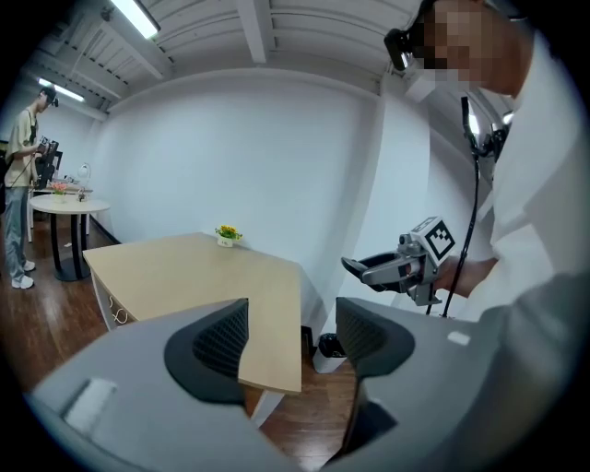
What's the difference between how far pixel (301, 149) is and how far pixel (188, 304) is from the camera? Answer in a sentence. Answer: The additional distance from the camera to pixel (301, 149), beyond pixel (188, 304), is 76 cm.
How much farther into the scene does pixel (238, 183) lie than pixel (219, 289)? Answer in a sentence. Answer: Along the optical axis, pixel (238, 183) lies beyond pixel (219, 289) by 63 cm.
Let me check the distance from pixel (275, 165) to pixel (332, 259). Answer in a sentence. Answer: The vector from pixel (275, 165) to pixel (332, 259) has a length of 99 cm.
What's the range from the camera to pixel (275, 165)? Answer in a sentence. Answer: The distance from the camera to pixel (275, 165) comes out to 114 cm.
How far is pixel (332, 259) from me, looking through this camera? Tell me briefly. Answer: From the lens, pixel (332, 259) is about 125 cm away.
distance camera pixel (227, 136)
Tell me briefly. Answer: In camera coordinates, pixel (227, 136) has a depth of 110 cm.
